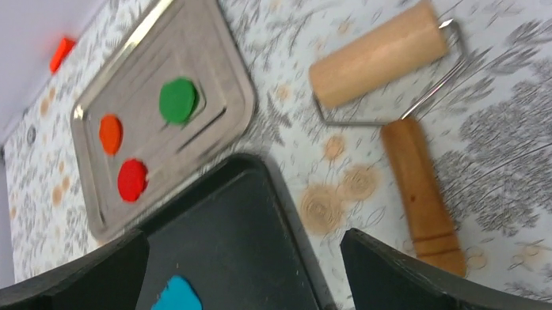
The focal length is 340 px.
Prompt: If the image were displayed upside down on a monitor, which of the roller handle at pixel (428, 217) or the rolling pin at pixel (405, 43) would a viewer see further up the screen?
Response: The roller handle

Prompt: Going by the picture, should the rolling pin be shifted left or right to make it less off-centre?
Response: Left

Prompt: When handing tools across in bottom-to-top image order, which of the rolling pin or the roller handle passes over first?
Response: The roller handle

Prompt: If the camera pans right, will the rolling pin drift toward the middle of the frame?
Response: Yes

